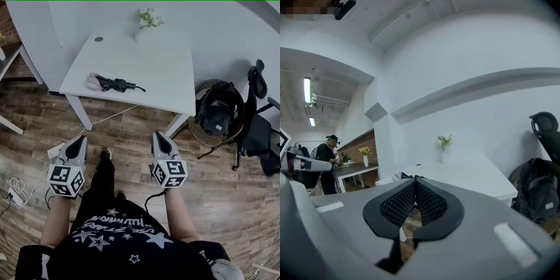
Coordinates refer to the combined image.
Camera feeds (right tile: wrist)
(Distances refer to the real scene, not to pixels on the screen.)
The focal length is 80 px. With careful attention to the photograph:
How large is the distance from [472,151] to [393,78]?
1422 mm

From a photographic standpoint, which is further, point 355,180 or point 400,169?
point 355,180

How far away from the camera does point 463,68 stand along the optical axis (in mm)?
591

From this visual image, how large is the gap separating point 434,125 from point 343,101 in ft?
10.999

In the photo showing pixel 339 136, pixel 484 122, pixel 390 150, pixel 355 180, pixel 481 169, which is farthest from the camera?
pixel 339 136

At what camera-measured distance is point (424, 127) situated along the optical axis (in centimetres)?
99.2

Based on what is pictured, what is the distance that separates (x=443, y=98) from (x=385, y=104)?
2.499 ft

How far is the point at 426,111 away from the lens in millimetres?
974

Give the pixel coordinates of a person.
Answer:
[325,151]

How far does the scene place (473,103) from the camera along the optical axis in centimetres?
71.7

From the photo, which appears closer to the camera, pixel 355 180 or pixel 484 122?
pixel 484 122

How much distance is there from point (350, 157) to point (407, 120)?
2862 millimetres

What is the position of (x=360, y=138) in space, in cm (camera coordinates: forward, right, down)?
(193.0, -160.6, -3.1)

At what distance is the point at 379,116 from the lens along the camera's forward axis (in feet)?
3.668

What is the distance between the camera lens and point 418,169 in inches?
30.53

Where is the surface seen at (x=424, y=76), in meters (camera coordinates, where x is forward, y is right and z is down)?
(0.792, 0.060, -0.711)

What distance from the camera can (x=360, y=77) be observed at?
93.3 cm

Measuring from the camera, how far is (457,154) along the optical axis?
0.814 m
